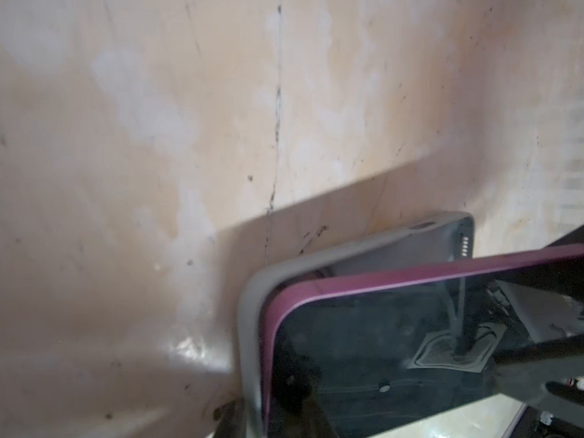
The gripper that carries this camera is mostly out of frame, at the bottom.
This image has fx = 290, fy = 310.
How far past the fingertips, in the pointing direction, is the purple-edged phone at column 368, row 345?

~1.4 cm

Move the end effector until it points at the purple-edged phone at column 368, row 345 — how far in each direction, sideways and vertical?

3.3 cm to the right / 1.6 cm up

